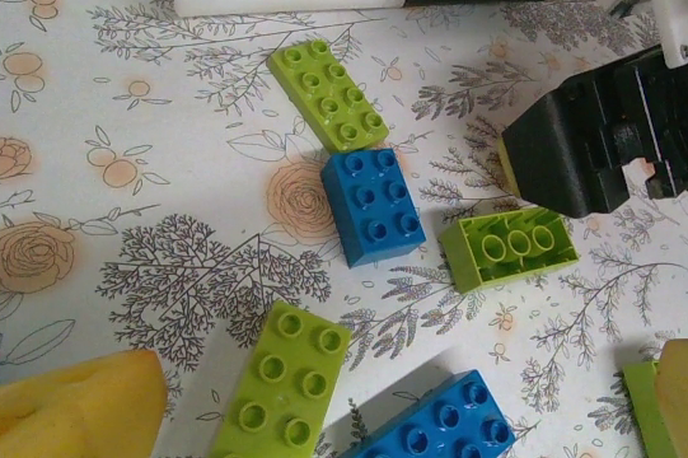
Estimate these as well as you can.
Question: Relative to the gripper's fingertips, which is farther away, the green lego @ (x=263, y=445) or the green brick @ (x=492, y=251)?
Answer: green brick

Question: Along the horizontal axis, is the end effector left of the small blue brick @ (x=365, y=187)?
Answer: No

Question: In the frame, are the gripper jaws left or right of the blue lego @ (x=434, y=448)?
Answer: left

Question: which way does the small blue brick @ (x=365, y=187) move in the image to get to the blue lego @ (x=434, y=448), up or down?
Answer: down

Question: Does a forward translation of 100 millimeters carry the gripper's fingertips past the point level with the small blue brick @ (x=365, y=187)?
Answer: No

